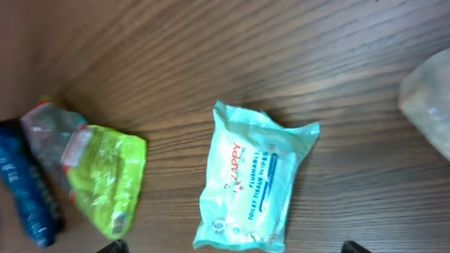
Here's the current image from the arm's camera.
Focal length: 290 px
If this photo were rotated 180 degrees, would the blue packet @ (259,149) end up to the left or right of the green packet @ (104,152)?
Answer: left
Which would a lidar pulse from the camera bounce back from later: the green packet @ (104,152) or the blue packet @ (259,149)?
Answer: the green packet
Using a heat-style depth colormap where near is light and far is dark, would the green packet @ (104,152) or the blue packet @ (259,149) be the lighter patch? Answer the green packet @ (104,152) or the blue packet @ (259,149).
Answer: the blue packet
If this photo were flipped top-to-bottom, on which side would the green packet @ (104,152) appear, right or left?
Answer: left
